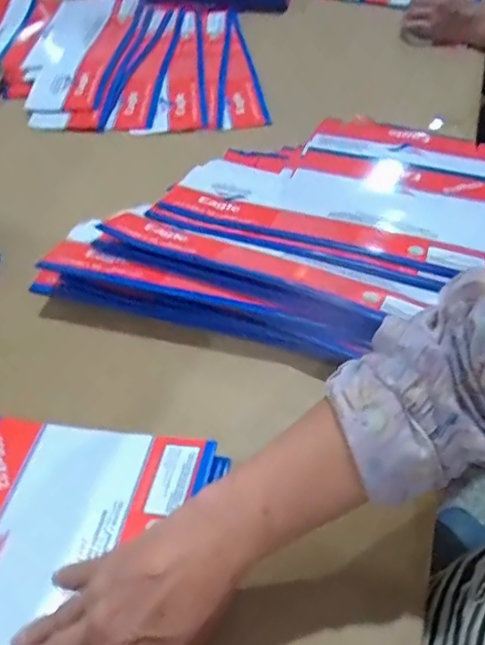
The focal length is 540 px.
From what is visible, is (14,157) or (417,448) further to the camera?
(14,157)

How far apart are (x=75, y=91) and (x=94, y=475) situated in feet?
1.90

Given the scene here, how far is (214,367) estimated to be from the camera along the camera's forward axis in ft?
1.75

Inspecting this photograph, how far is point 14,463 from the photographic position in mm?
453

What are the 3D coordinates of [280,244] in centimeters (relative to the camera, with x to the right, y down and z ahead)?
(3.9, -7.7, 54.4)

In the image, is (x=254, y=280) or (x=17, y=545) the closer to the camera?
(x=17, y=545)

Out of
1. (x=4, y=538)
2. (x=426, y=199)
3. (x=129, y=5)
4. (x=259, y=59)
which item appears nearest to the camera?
(x=4, y=538)

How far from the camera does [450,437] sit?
30.2cm

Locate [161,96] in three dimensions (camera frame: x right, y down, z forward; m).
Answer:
(-0.112, -0.317, 0.796)

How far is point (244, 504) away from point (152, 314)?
0.884 ft

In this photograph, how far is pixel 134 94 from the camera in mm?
798

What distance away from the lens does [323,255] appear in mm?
532

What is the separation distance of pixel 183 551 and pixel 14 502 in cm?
19.2

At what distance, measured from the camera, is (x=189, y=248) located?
1.736 ft

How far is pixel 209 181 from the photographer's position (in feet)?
2.09

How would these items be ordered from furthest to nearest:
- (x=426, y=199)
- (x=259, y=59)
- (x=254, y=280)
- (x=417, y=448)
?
(x=259, y=59) → (x=426, y=199) → (x=254, y=280) → (x=417, y=448)

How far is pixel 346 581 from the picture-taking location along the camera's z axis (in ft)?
1.22

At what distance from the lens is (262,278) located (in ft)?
1.59

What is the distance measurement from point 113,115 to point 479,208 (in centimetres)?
48.9

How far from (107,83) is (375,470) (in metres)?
0.69

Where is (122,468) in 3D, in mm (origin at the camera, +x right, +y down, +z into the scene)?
(-94, 116, 432)

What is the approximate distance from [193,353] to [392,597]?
0.919 ft

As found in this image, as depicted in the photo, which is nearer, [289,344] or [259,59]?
[289,344]
